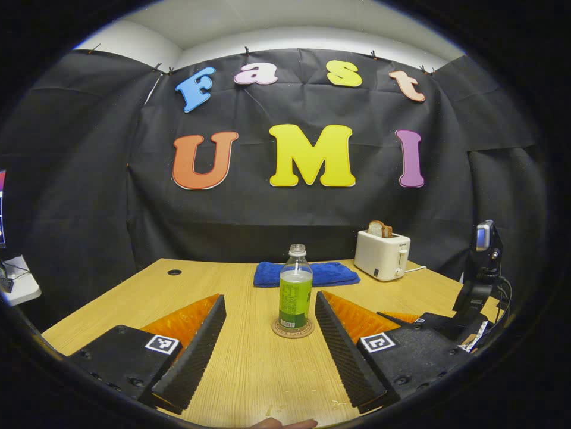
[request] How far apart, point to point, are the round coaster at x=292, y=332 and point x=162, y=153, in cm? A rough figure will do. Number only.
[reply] 88
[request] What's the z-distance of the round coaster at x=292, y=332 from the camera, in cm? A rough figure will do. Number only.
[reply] 29
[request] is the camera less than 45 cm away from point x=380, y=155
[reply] No
